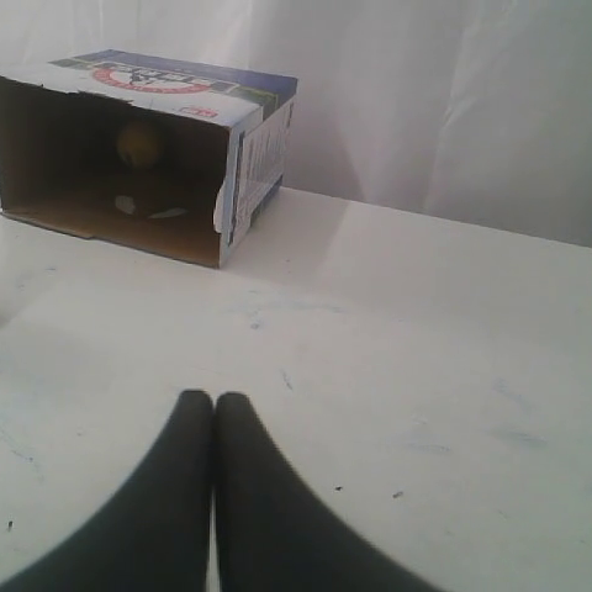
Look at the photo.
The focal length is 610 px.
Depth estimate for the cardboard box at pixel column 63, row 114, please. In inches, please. About 26.3 in.
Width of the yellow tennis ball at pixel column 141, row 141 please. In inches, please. About 2.2 in.
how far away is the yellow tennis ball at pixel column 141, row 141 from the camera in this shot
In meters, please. About 0.725 m.
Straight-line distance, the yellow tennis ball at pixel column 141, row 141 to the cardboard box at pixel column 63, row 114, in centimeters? About 9.8 cm.
